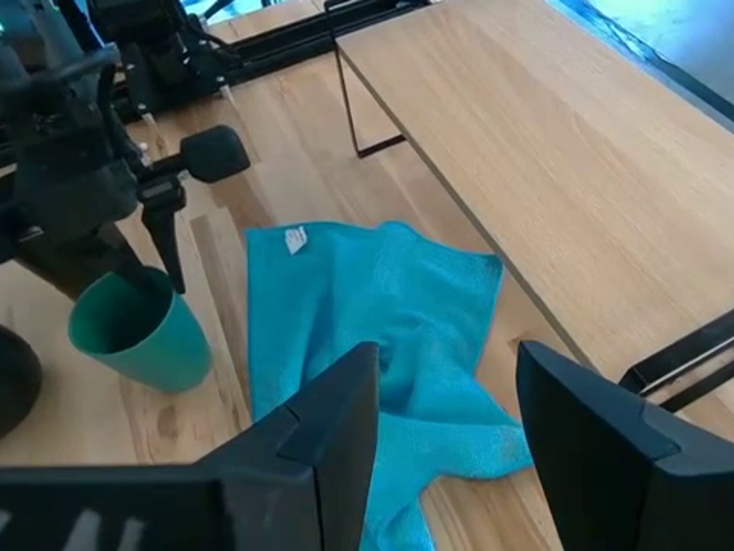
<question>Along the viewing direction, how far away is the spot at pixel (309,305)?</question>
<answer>47 cm or so.</answer>
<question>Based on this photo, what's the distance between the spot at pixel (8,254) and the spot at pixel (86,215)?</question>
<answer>Estimated: 6 cm.</answer>
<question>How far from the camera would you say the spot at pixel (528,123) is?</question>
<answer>It's about 37 cm away.</answer>
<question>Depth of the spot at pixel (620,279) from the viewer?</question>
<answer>It's roughly 28 cm from the lens.</answer>
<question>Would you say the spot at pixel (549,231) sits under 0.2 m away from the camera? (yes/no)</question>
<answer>no</answer>
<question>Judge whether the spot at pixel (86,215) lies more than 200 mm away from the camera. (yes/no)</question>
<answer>yes</answer>
